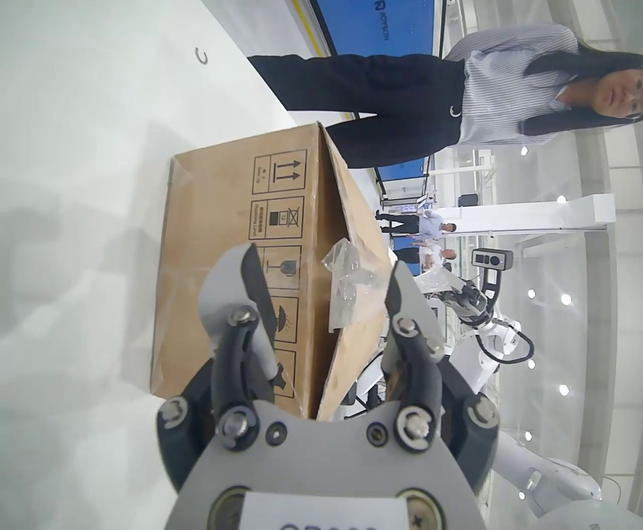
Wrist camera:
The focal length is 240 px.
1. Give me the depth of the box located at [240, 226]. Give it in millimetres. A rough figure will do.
191
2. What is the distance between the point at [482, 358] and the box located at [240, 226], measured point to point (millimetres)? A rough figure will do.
529
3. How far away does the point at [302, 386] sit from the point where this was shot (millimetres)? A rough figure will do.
156
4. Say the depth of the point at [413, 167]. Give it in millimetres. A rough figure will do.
4401
